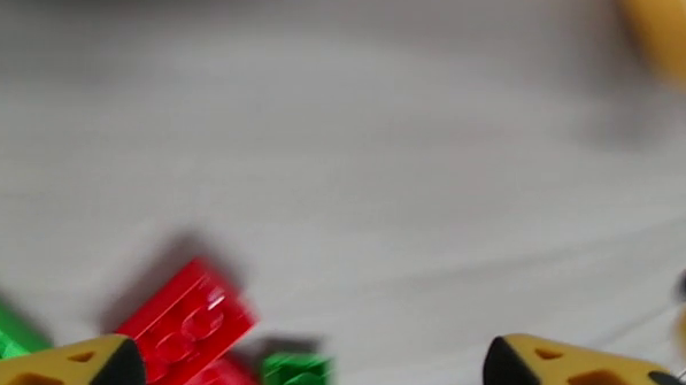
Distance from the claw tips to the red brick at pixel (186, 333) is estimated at 0.096 meters.
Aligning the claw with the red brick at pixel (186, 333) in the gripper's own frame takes 0.044 meters left and 0.060 meters down.
